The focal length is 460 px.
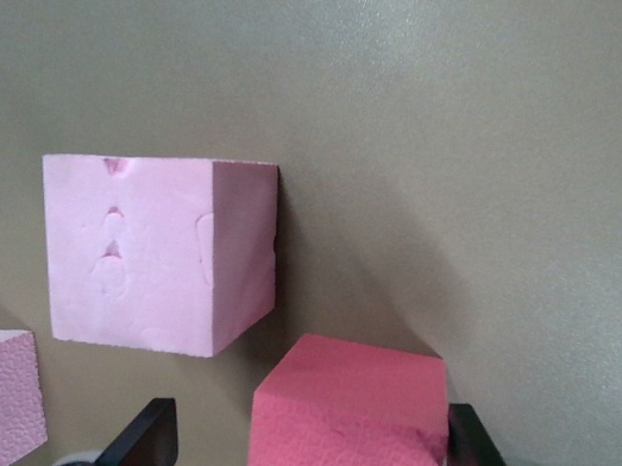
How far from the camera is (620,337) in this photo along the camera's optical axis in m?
0.166

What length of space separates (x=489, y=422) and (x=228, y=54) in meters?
0.187

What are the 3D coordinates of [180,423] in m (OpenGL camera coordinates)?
(-0.062, -0.091, -0.219)

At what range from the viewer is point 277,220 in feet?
0.649

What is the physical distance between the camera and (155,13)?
0.204 m

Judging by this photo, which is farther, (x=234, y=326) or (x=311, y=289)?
(x=311, y=289)

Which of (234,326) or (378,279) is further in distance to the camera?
(378,279)

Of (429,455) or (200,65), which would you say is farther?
(200,65)

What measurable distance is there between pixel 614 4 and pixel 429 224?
0.329ft

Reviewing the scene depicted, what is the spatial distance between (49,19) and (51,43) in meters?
0.010

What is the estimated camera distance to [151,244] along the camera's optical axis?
0.478 ft

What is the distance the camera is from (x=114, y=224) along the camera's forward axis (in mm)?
148

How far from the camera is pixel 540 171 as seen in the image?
16.9cm

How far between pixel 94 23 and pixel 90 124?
0.044m

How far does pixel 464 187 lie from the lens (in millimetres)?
177

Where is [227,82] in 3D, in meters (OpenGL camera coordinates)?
(-0.035, 0.063, -0.198)

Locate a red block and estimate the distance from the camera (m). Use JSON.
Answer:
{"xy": [350, 449], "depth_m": 0.135}

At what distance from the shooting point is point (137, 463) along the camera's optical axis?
4.89 inches
